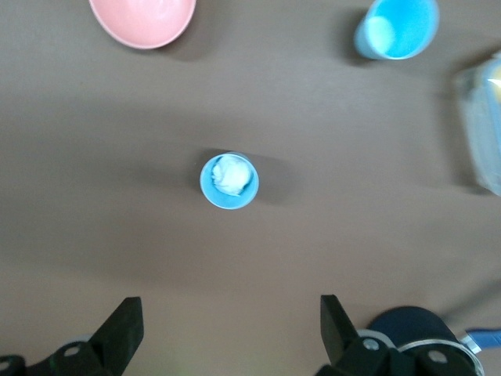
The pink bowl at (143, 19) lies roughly 16 inches from the fingertips.
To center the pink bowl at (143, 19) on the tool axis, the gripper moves 5 inches left and 10 inches up.
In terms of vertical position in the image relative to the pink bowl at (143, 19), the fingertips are further down.
